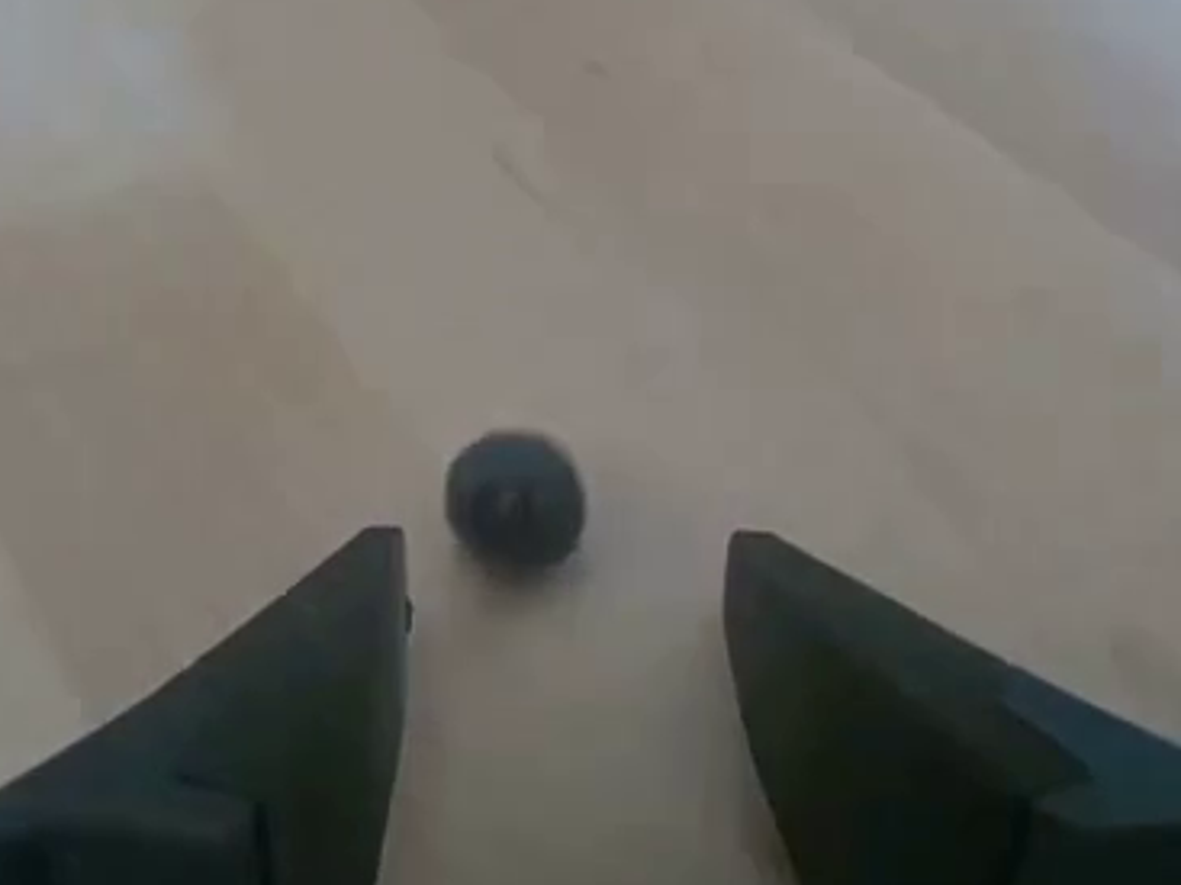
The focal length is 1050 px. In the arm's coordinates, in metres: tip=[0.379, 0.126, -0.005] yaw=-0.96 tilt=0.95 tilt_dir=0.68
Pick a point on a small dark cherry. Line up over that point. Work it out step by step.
Small dark cherry: pixel (516, 497)
Spot straight below the gripper: (598, 609)
Error right in the image ≈ -0.009 m
Error up in the image ≈ 0.009 m
Image right, in the arm's axes = (cos(yaw), sin(yaw)) = (cos(-0.96), sin(-0.96)) = (0.574, -0.819)
Image up, in the arm's axes = (-sin(yaw), cos(yaw)) = (0.819, 0.574)
Move = error right × image right + error up × image up = -0.009 × (0.574, -0.819) + 0.009 × (0.819, 0.574) = (0.002, 0.013) m
New position = tip + move = (0.379, 0.126) + (0.002, 0.013) = (0.381, 0.139) m
Distance to move = √(0.002² + 0.013²) = 0.013 m
Lined up before moving (within 0.02 m)? 0.013 < 0.02, so yes
